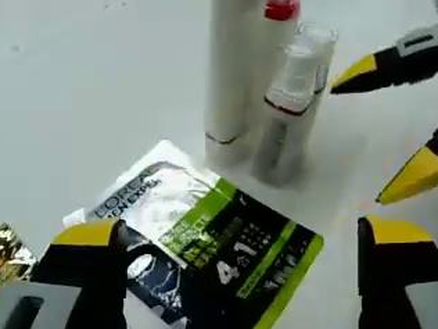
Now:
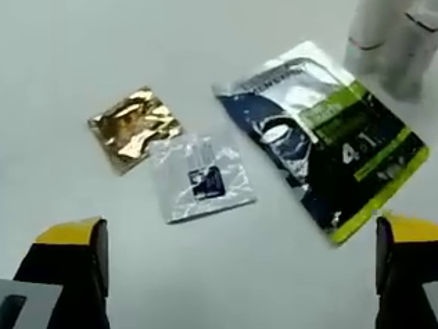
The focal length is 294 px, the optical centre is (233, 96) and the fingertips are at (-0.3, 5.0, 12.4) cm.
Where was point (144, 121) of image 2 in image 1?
[10, 266]
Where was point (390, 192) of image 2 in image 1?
[283, 300]
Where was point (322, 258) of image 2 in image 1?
out of view
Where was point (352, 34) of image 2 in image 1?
[207, 127]
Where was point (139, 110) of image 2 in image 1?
[3, 253]
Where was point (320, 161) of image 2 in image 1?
[195, 288]
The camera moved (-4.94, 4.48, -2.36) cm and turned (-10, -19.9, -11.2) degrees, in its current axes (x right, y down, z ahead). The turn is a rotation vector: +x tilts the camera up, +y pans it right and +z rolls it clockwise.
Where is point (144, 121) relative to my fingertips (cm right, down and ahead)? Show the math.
In image 1: (10, 266)
Lens distortion: too large to triangulate
Estimated depth: about 23.0 cm
Right of the camera: about -7.2 cm
Down from the camera: about 2.0 cm
Offset = (right, down, depth) - fingertips = (-7.2, 2.0, 23.0) - (-0.3, 5.0, 12.4) = (-6.9, -3.0, 10.6) cm
Would closing now pinch that exact spot? no
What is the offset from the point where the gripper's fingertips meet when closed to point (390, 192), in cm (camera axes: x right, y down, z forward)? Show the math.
In image 1: (283, 300)
Lens distortion: too large to triangulate
Estimated depth: about 18.4 cm
Right of the camera: about 11.4 cm
Down from the camera: about 7.0 cm
Offset = (right, down, depth) - fingertips = (11.4, 7.0, 18.4) - (-0.3, 5.0, 12.4) = (11.7, 2.0, 6.0) cm
Would closing now pinch that exact spot? no
